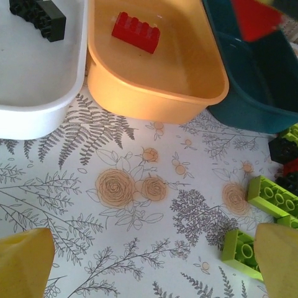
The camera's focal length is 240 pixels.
Looking at this wrist-camera photo, should the end effector go up or down to be pointed right at the green brick near column 240, row 251? Reply in plain English. Down, in its own frame.
For alignment with the green brick near column 240, row 251, what lateral step should the arm take? Reply in plain English. About 86 mm to the right, I think.
Distance of the green brick near column 240, row 251 from the lens? Reply in plain English. Around 233 mm.
